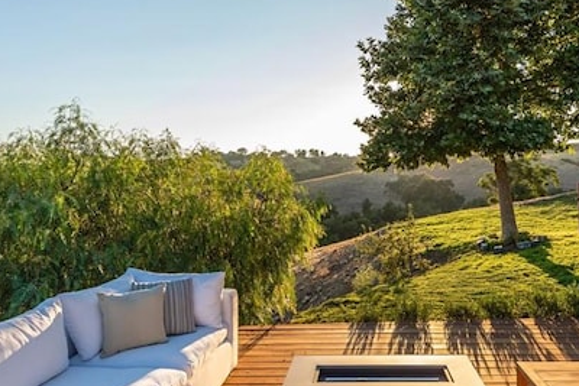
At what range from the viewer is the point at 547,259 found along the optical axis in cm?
718

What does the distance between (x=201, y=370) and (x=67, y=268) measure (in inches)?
73.0

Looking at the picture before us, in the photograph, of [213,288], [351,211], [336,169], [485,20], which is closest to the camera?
[213,288]

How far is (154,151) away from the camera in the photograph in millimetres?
4755

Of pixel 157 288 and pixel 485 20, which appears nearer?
pixel 157 288

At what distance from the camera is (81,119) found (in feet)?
14.8

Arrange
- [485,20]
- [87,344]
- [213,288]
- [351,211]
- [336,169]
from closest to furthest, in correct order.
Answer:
[87,344] → [213,288] → [485,20] → [351,211] → [336,169]

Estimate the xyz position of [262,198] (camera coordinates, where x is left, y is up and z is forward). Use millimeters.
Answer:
(244, -61, 4942)

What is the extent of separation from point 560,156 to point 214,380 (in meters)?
14.9

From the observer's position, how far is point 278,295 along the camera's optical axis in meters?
5.02

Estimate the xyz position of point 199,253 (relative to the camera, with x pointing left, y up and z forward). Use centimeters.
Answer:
(81, -56, 474)

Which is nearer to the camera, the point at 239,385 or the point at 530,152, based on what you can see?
the point at 239,385

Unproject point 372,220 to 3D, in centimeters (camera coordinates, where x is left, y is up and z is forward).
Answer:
(-168, -56, 1001)

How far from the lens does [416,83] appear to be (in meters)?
7.54

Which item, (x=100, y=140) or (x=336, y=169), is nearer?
(x=100, y=140)

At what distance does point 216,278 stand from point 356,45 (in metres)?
5.62

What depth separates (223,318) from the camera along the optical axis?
3750mm

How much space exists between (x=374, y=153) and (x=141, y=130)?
409cm

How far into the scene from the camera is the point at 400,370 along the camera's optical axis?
9.07ft

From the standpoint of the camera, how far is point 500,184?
26.3 ft

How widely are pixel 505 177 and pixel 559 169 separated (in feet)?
25.6

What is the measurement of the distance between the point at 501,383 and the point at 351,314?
217 cm

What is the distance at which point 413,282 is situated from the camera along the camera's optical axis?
21.9ft
